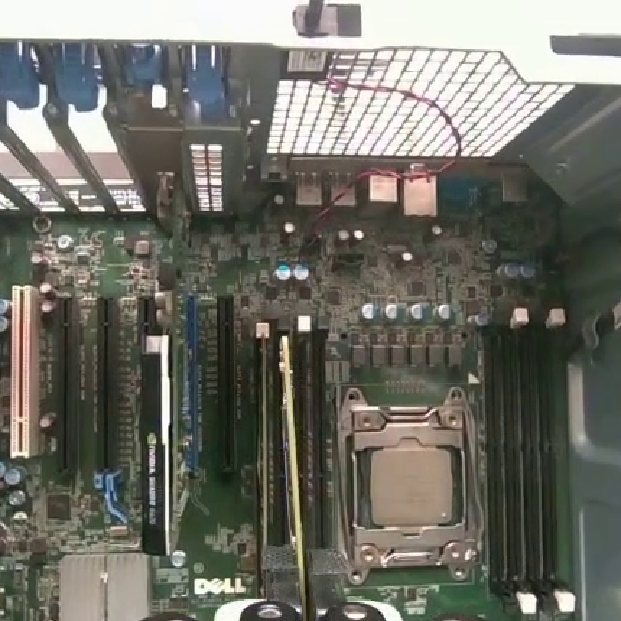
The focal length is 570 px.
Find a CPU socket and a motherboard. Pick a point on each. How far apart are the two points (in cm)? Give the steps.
CPU socket: pixel (406, 472), depth ≈ 29.9 cm
Motherboard: pixel (124, 393), depth ≈ 29.6 cm
Gap across the image ≈ 15.2 cm
Depth gap = 29.9 − 29.6 = 0.3 cm
Straight-line distance = √(gap across the image² + depth gap²) = √(15.2² + 0.3²) = 15.2 cm
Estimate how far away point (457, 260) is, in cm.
31.4
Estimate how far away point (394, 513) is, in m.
0.298
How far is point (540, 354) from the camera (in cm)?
31.3
